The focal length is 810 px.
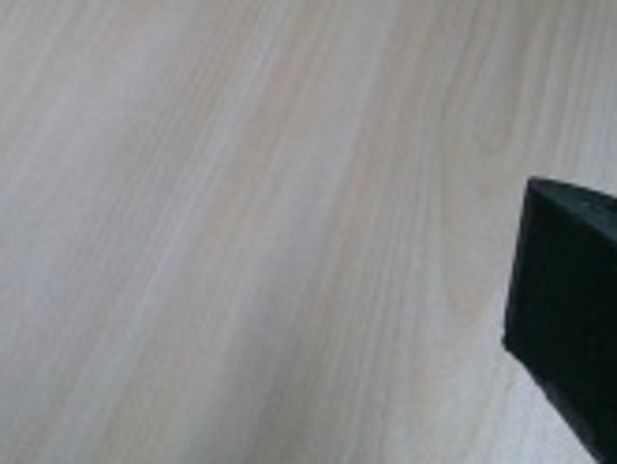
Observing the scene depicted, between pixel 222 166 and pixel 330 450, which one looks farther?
pixel 222 166

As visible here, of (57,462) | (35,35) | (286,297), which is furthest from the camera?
(35,35)

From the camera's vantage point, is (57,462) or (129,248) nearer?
(57,462)

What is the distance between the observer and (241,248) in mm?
205

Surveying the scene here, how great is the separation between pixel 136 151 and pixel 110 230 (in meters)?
0.026

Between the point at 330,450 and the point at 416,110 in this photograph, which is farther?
the point at 416,110

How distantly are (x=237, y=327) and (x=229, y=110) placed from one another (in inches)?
2.60

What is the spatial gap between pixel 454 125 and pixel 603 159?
0.132 feet

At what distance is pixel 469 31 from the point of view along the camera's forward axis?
0.255 m

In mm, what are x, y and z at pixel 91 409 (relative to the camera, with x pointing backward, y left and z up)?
(-178, 49, -40)

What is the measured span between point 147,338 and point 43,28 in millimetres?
107

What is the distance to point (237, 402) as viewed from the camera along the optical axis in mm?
184

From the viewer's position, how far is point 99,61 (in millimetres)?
230

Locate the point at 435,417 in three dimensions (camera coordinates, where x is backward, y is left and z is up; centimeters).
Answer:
(-18.9, -2.7, -4.1)

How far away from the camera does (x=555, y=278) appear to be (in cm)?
9.8

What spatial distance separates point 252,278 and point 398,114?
6.8cm

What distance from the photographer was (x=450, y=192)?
22.2 cm

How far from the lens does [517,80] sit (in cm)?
24.7

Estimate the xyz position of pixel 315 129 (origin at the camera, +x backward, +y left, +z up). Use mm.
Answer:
(-227, -1, 29)

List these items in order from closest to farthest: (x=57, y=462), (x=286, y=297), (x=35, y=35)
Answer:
(x=57, y=462)
(x=286, y=297)
(x=35, y=35)

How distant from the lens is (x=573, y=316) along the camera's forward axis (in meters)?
0.096

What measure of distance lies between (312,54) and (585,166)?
0.081 m

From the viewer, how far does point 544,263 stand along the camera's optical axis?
0.326ft
